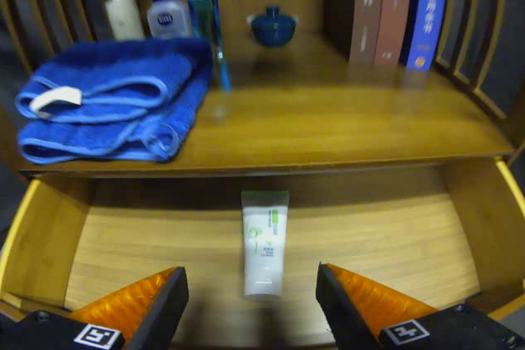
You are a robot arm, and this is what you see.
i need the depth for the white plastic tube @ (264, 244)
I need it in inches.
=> From where the picture was taken, the white plastic tube @ (264, 244) is about 10.0 inches away.
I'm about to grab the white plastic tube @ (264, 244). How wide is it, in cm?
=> The true width of the white plastic tube @ (264, 244) is 4.1 centimetres.
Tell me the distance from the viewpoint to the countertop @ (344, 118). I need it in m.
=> Looking through the camera, the countertop @ (344, 118) is about 0.233 metres away.
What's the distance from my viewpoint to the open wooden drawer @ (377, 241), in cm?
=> Relative to the camera, the open wooden drawer @ (377, 241) sits at a depth of 25.3 centimetres.
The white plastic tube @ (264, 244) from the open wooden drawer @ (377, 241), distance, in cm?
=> From the white plastic tube @ (264, 244) to the open wooden drawer @ (377, 241) it is 12.1 centimetres.
